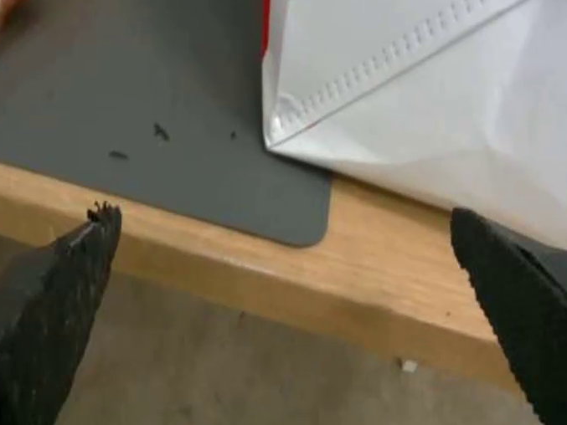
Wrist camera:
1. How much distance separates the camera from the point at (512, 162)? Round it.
0.19 meters.
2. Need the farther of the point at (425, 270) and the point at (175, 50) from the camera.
The point at (175, 50) is deeper.
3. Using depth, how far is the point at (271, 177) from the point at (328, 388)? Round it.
That's roughly 0.86 meters.
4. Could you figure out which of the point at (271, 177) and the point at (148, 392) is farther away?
I think the point at (148, 392).
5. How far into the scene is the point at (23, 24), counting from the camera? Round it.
Its depth is about 0.29 meters.
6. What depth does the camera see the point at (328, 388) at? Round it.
About 1.00 meters.
